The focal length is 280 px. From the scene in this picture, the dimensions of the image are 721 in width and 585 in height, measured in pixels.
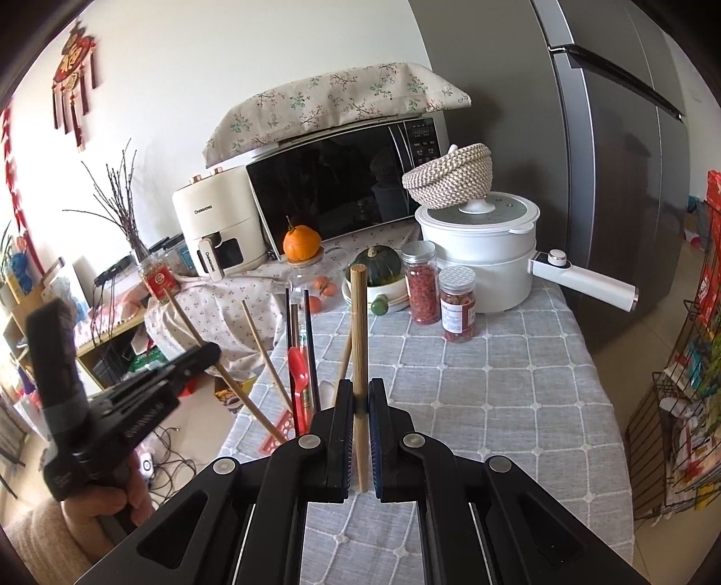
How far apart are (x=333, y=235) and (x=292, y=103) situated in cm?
33.2

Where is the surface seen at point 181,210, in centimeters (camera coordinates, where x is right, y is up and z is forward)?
(-47.7, 28.1, 58.1)

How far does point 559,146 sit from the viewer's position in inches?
14.45

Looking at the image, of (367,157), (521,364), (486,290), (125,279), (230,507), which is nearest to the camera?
(230,507)

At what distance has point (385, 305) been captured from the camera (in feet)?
1.582

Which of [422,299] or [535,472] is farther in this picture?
[422,299]

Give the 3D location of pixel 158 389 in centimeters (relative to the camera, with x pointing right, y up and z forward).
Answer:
(-11.9, -4.2, 12.6)

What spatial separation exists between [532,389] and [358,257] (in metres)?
0.410

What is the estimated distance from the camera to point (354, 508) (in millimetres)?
274

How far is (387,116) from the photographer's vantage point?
0.500 metres

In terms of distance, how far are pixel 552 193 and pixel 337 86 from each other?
0.508 m

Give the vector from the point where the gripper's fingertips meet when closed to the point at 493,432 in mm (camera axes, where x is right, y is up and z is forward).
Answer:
(168, -113, 180)

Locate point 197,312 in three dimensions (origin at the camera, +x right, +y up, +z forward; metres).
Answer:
(-0.462, 0.012, 0.680)

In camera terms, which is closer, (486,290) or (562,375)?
(562,375)

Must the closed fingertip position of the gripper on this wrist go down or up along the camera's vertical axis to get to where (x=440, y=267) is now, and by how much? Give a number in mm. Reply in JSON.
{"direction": "up", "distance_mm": 120}

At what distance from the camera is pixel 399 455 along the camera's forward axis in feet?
0.252

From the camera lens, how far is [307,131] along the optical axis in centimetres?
47.5

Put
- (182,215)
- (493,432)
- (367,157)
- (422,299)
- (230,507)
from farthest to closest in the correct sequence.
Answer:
(182,215) > (367,157) > (422,299) > (493,432) > (230,507)

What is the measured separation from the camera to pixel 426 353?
45.2 centimetres

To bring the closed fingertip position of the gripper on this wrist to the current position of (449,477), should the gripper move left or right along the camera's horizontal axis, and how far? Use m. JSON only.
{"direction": "right", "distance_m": 0.022}

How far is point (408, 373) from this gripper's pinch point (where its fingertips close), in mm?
311

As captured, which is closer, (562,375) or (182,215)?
(562,375)

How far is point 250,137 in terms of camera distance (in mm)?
442

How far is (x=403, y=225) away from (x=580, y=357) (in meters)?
0.509

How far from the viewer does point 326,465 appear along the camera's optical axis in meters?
0.072

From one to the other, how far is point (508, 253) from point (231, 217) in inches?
24.86

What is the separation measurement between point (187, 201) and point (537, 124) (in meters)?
0.841
